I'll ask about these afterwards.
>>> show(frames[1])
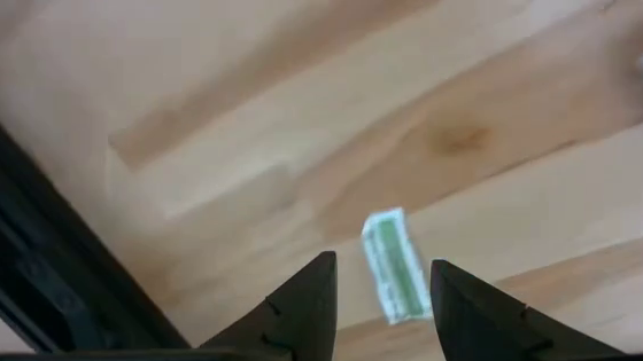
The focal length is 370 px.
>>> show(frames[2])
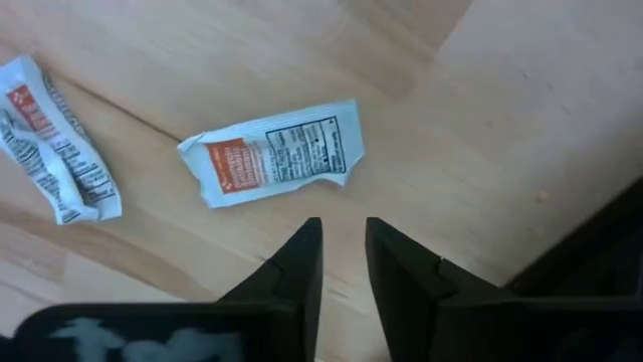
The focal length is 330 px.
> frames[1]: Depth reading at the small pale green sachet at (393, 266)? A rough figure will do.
In camera coordinates, the small pale green sachet at (393, 266) has a depth of 17 cm.
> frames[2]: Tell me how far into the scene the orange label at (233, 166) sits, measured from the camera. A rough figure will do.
The camera sees the orange label at (233, 166) at a depth of 12 cm.
